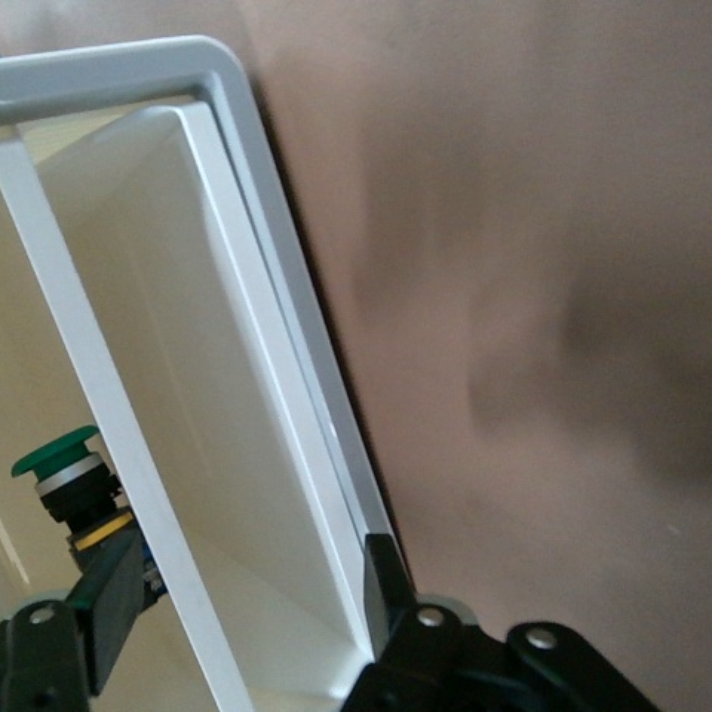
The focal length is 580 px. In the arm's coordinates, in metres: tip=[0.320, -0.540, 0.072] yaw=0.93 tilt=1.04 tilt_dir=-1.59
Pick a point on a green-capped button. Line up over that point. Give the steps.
Green-capped button: at (57, 457)
Spot straight below the gripper: (440, 458)
Error right in the picture ≈ -0.115 m
Error up in the picture ≈ -0.027 m
Picture right, in the arm's axes = (cos(yaw), sin(yaw)) = (cos(0.93), sin(0.93)) = (0.598, 0.802)
Picture up, in the arm's axes = (-sin(yaw), cos(yaw)) = (-0.802, 0.598)
Move = error right * picture right + error up * picture up = -0.115 * (0.598, 0.802) + (-0.027) * (-0.802, 0.598) = (-0.047, -0.108) m
Goal = tip + move = (0.320, -0.540) + (-0.047, -0.108) = (0.273, -0.648) m
Distance to move = sqrt((-0.047)^2 + (-0.108)^2) = 0.118 m
Already lined up (within 0.02 m)? 0.118 >= 0.02, so no
